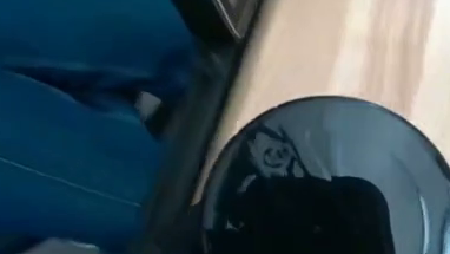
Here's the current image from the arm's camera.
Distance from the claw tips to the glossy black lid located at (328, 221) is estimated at 4.4 centimeters.
